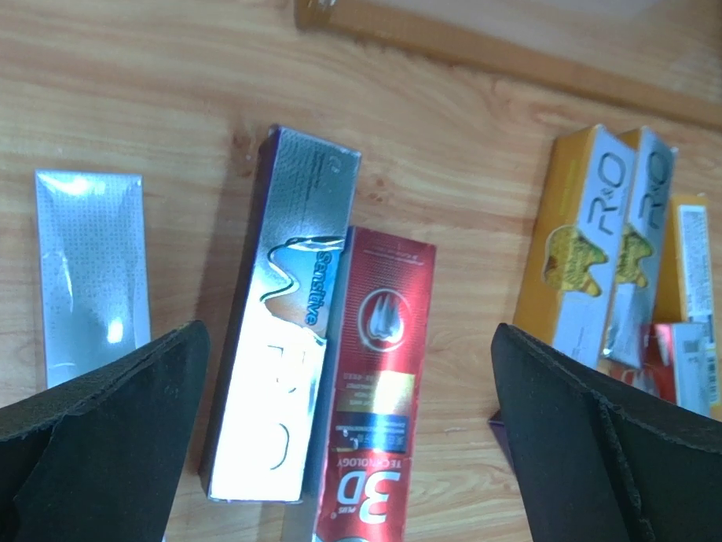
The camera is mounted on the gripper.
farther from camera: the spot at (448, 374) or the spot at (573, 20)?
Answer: The spot at (573, 20).
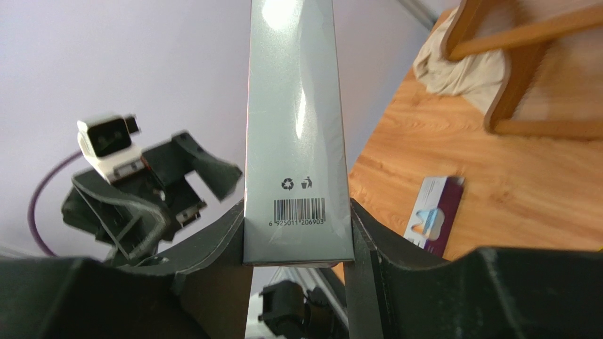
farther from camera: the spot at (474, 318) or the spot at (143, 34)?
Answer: The spot at (143, 34).
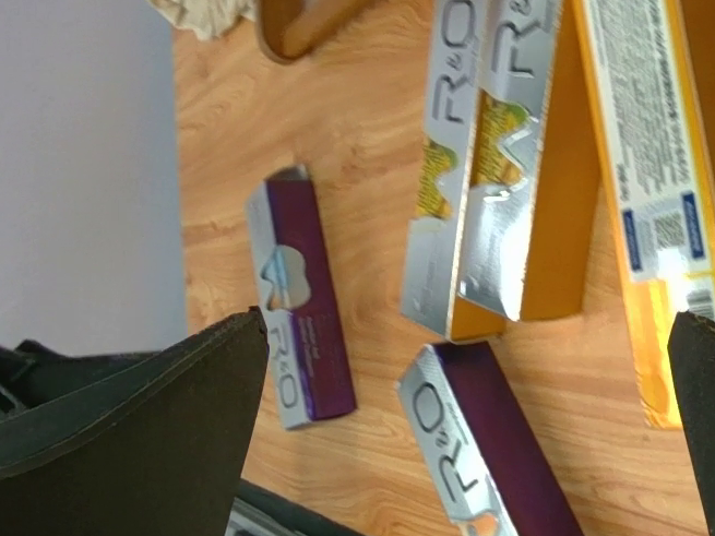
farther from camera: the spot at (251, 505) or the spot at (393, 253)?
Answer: The spot at (251, 505).
